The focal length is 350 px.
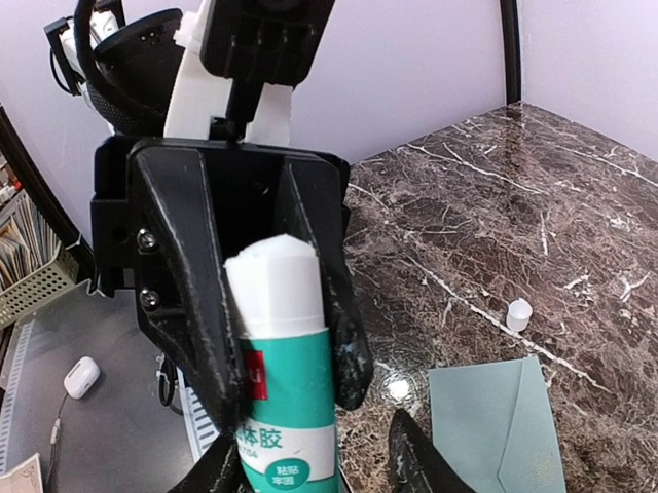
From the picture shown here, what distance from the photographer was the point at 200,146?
10.8cm

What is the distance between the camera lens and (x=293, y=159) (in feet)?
0.377

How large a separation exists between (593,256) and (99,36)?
59.9 cm

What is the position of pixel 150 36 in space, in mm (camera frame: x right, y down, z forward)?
(-85, -106, 141)

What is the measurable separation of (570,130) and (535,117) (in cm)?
8.9

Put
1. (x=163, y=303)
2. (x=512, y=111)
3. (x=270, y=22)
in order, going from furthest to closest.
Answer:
1. (x=512, y=111)
2. (x=163, y=303)
3. (x=270, y=22)

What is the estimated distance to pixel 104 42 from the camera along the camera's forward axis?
0.445 ft

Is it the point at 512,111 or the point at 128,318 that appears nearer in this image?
the point at 128,318

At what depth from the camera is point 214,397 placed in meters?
0.061

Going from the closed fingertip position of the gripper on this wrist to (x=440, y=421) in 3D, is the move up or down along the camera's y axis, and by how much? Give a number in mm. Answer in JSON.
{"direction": "down", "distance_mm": 97}

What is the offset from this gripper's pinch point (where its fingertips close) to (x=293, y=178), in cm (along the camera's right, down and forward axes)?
(-0.8, -7.3, 1.4)

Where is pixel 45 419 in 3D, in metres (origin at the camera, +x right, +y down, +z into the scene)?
(-0.381, 0.239, 0.346)

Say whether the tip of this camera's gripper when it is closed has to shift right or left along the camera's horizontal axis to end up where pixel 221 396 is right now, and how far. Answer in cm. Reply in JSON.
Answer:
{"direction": "left", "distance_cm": 1.8}

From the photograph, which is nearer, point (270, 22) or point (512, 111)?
point (270, 22)

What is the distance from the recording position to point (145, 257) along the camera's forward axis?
104mm

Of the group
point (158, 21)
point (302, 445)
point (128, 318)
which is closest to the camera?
point (302, 445)

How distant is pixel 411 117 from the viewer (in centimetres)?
68.1

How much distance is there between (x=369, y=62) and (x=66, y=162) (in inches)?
22.11

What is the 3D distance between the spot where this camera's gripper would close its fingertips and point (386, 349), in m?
0.258

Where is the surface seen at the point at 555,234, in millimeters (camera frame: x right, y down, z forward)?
(304, -16, 384)

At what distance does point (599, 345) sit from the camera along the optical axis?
0.864 feet

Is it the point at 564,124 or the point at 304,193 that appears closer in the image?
the point at 304,193

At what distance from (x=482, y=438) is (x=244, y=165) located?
0.911 feet

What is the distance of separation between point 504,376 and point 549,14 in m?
0.727

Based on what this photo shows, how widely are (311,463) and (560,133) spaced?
0.739 metres

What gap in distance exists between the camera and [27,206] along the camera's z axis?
57.6cm

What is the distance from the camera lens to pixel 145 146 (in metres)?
0.097
